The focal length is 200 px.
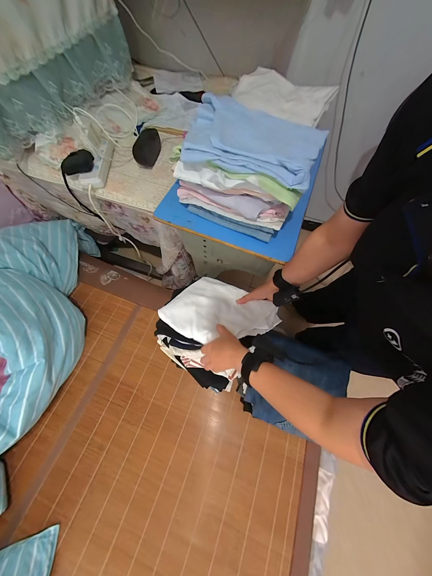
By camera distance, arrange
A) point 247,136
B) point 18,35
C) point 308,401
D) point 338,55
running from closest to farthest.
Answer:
point 308,401 < point 247,136 < point 18,35 < point 338,55

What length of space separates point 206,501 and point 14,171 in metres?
1.224

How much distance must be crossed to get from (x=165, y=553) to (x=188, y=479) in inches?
5.99

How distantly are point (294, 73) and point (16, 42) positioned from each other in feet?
2.981

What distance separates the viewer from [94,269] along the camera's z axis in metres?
0.885

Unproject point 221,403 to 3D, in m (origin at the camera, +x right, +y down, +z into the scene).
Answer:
(0.017, 0.391, 0.683)

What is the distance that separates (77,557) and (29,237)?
1.020m

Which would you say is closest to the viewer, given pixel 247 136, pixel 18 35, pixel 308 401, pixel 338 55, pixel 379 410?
pixel 379 410

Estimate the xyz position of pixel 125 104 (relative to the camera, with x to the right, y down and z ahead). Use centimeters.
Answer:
(-35.5, -71.8, 79.0)

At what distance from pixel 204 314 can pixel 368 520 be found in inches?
52.65

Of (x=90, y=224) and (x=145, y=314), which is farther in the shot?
(x=90, y=224)

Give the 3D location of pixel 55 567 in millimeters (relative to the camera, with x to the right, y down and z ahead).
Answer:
(-411, 719, 518)

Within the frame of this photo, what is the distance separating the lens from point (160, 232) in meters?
0.724

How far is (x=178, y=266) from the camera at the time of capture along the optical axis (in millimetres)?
912

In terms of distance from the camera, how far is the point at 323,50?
734mm

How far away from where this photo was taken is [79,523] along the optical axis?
1.814 feet

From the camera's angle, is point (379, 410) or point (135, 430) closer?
point (379, 410)

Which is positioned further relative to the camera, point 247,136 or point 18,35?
point 18,35

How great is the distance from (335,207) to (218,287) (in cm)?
118.4

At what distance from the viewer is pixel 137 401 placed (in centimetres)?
67.8

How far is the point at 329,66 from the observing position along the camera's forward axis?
778mm

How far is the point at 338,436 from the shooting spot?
257 mm

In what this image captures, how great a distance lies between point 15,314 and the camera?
22.82 inches
